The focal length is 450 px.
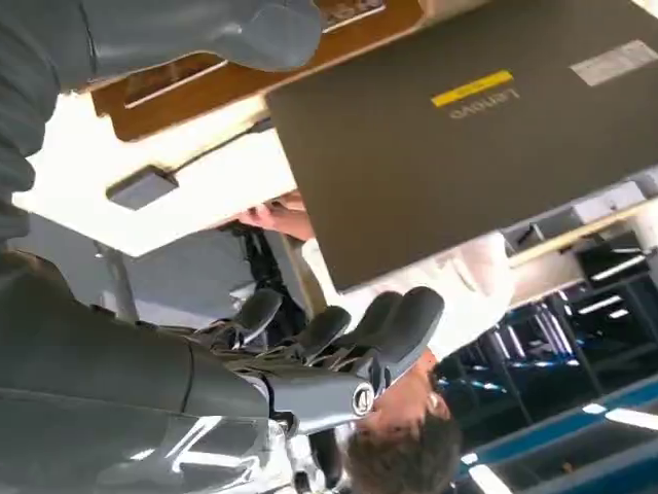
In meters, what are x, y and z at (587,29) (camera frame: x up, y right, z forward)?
(0.201, 0.239, 0.406)

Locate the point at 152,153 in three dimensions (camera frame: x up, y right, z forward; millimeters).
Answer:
(104, -197, 499)

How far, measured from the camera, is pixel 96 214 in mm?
561

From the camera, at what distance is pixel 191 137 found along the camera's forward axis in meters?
0.500

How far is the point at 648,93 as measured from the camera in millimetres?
355

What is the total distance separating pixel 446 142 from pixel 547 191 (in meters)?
0.092

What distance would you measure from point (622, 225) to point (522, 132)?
106.71 inches

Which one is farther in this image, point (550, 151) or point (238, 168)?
point (238, 168)

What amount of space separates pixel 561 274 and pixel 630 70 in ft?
8.645

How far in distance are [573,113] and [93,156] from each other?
0.462 m

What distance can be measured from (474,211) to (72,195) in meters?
0.442

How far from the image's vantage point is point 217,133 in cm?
51.1

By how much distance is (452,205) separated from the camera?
0.344 metres

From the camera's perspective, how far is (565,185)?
331 mm

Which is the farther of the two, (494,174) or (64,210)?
(64,210)

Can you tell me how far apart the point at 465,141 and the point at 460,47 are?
12.1cm

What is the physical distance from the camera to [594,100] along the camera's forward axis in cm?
36.4

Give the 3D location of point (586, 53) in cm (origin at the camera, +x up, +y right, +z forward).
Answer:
(17.3, 22.9, 39.1)

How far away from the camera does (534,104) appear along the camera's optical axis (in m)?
0.376

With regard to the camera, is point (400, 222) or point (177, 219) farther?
point (177, 219)

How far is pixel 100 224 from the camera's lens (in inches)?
22.88
